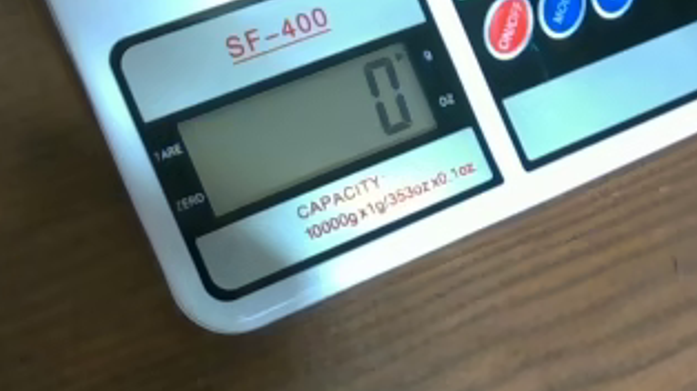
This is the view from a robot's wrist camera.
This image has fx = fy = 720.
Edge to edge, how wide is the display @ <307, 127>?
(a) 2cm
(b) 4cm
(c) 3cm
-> (a)
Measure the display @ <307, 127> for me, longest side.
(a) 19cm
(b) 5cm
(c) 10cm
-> (b)
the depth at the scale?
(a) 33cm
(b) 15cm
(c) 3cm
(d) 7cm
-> (b)
